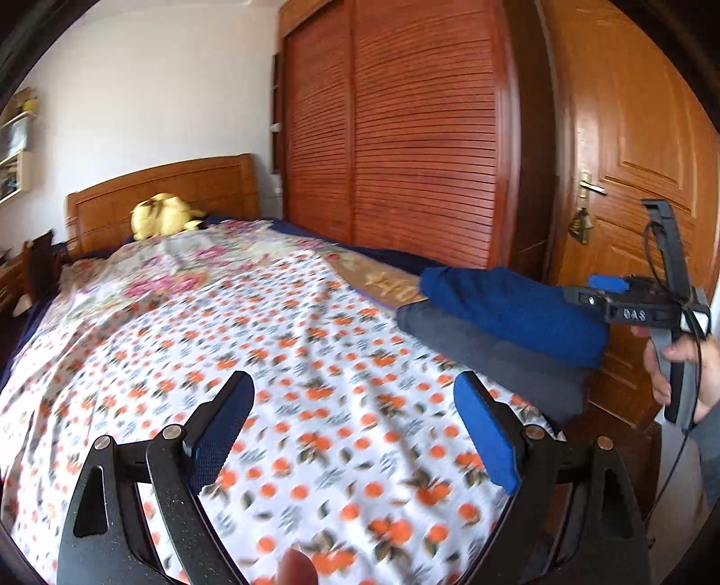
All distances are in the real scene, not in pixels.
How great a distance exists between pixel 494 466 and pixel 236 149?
2.112 m

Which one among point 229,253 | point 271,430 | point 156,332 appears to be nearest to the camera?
point 271,430

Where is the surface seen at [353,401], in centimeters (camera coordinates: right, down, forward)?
(0.0, 15.0, 40.2)

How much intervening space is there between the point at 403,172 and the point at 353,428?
0.803 meters

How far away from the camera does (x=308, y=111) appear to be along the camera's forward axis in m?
1.196

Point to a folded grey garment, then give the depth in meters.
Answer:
(495, 365), 0.365 meters

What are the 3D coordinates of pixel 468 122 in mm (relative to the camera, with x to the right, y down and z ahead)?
(313, -490, 594)

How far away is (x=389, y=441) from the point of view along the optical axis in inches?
12.66

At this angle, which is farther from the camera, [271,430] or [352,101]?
[352,101]

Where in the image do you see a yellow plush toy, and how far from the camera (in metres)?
(162, 216), 1.250 metres

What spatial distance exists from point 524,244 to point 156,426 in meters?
0.972

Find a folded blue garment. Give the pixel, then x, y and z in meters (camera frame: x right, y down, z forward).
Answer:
(518, 311), at (0.244, 0.013, 0.362)

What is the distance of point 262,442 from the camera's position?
1.071 feet

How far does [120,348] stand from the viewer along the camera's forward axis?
483mm

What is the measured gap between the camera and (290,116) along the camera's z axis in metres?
1.347

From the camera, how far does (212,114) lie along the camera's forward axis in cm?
139.8

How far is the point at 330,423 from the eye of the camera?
0.365 metres

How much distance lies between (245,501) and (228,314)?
1.599 feet

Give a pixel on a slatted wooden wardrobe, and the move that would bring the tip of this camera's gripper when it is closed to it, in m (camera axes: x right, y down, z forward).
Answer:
[405, 135], offset (0.170, -0.582, 0.653)

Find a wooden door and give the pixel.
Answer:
(639, 158)

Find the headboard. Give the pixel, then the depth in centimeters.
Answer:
(180, 185), 141.7 centimeters

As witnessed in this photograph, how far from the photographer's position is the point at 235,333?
57.2 cm

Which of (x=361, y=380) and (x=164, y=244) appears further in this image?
(x=164, y=244)
